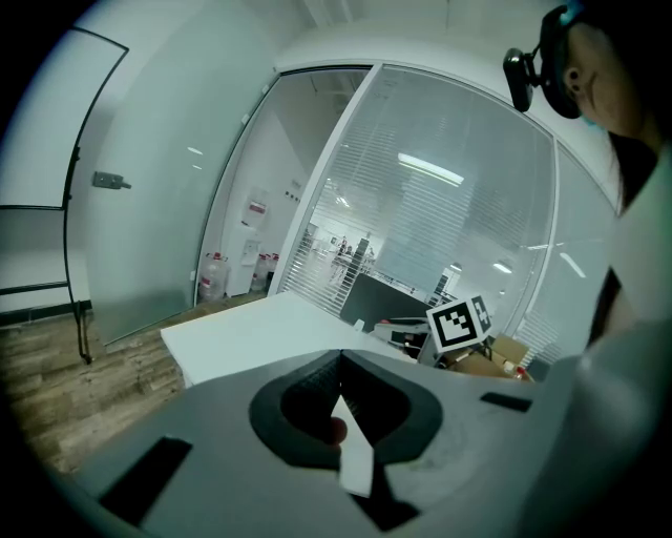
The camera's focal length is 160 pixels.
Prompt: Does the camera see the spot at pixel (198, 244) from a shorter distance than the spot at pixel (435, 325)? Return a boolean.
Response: false

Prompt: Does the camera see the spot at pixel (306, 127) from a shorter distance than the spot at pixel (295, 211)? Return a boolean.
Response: true

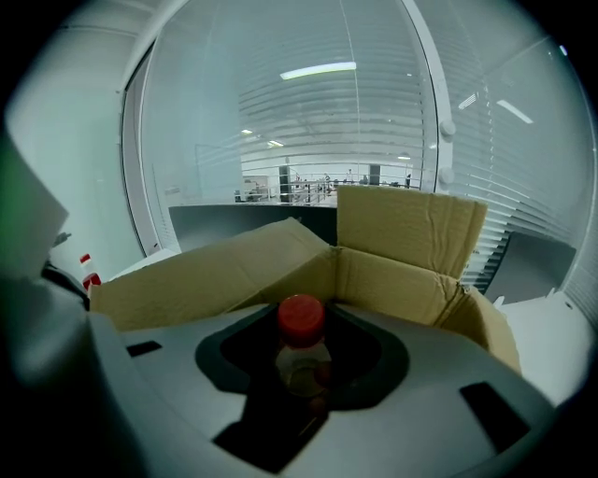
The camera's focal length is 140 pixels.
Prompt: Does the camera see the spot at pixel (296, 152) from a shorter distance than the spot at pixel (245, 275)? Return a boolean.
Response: false

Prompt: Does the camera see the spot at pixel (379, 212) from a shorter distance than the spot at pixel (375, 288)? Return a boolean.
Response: true

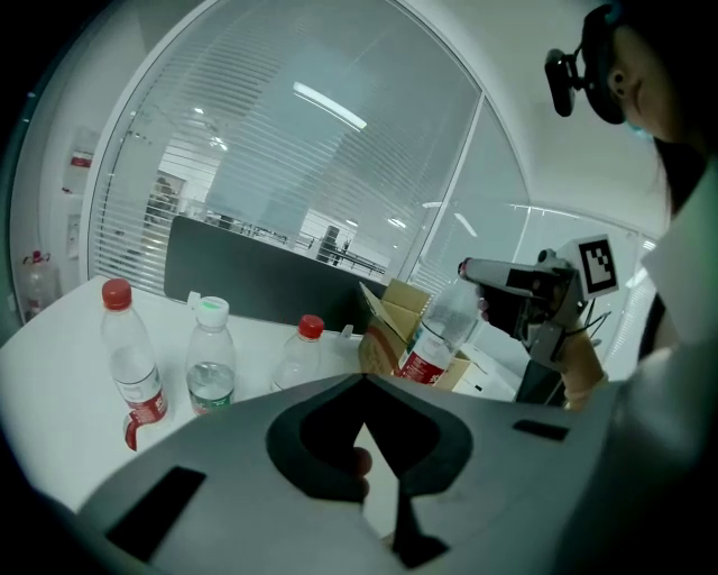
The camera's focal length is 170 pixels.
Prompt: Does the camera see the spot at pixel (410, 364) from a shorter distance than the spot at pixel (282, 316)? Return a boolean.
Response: true

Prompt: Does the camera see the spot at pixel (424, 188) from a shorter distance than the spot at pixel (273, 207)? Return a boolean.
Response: false

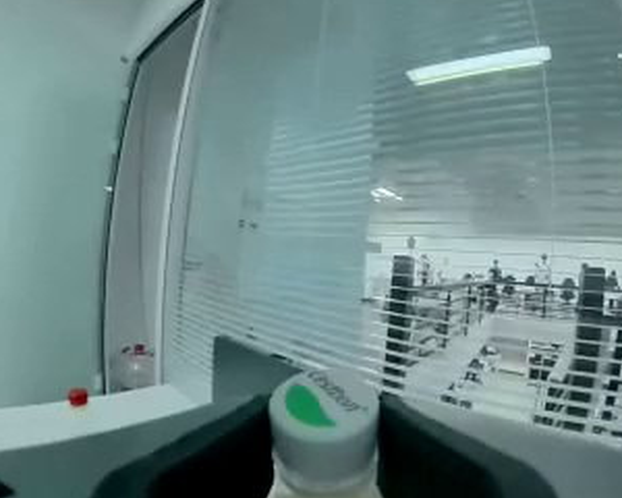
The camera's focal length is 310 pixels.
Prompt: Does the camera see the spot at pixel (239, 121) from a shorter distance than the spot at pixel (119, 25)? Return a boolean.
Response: true

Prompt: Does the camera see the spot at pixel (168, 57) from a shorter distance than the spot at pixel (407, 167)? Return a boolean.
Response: false

